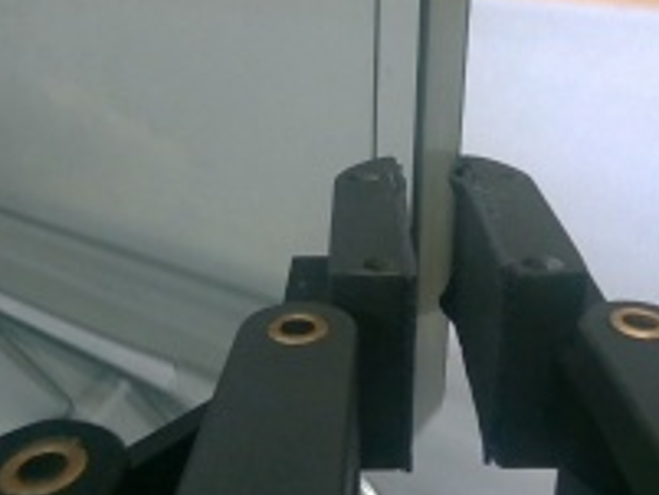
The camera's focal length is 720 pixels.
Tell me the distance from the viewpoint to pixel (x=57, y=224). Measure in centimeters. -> About 19.2 cm.
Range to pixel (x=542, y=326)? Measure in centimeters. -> Somewhere near 7.6 cm.
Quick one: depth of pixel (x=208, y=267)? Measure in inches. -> Maybe 6.6 in.
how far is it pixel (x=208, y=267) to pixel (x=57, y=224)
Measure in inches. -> ~2.0 in
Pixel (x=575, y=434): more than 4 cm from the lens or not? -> Yes
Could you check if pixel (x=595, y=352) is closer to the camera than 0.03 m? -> No
